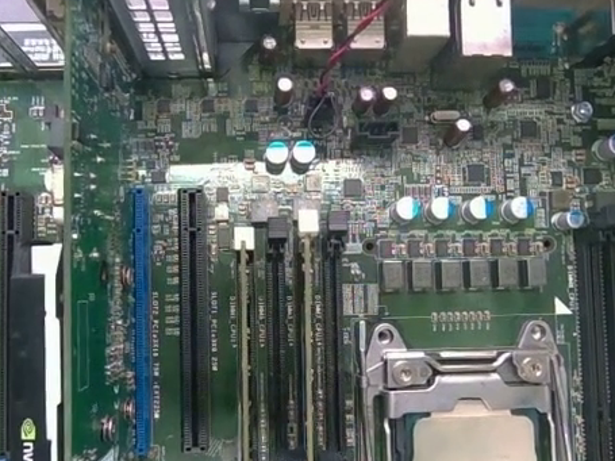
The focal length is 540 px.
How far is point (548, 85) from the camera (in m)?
0.200
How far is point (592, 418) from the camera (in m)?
0.190
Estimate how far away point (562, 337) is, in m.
0.195
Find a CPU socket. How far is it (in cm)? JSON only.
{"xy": [475, 456], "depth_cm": 18.3}
